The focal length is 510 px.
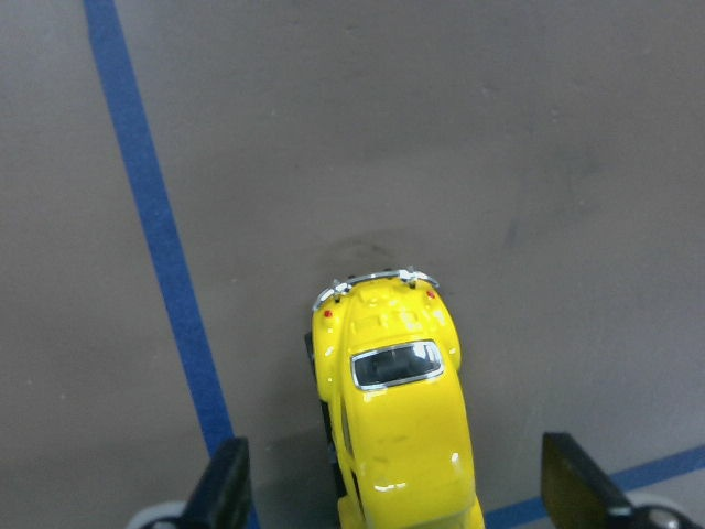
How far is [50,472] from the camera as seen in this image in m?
0.169

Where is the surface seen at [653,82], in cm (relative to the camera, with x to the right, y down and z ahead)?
(10.3, -6.2, 17.7)

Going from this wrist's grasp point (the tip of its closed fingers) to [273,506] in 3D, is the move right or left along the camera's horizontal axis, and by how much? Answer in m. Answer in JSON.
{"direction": "left", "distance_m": 0.041}

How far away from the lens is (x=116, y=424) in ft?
0.555

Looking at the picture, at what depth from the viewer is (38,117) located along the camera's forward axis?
0.152 metres

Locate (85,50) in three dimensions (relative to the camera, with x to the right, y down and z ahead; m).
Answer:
(-0.082, -0.063, 0.151)

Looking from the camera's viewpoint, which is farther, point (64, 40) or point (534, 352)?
point (534, 352)

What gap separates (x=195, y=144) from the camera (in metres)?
0.160

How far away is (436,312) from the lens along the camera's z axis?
0.162 meters

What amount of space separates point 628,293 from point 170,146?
168 mm

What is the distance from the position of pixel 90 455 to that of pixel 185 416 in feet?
0.110

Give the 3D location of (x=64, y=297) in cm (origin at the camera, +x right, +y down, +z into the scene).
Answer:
(-9.3, 1.1, 16.1)

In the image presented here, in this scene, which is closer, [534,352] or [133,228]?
[133,228]

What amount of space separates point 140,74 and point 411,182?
0.298ft

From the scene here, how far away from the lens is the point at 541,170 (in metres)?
0.176

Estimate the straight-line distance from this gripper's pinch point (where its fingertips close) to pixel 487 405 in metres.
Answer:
0.046

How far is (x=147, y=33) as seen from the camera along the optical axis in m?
0.153

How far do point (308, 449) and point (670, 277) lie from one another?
14.7 cm

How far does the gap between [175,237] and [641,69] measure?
0.168 meters

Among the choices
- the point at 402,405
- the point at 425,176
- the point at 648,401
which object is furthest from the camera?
the point at 648,401

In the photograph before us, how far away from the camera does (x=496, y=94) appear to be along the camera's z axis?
0.558ft

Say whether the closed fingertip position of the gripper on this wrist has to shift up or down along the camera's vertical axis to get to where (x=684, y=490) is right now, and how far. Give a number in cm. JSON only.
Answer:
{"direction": "down", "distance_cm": 3.3}

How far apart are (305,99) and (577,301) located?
0.391 ft

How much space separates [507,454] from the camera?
191 millimetres

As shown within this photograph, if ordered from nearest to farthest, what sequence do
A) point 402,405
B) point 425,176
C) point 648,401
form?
point 402,405 < point 425,176 < point 648,401

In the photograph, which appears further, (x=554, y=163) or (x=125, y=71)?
(x=554, y=163)

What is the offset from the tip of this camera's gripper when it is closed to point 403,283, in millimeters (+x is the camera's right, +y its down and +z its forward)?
(4, -53, 4)
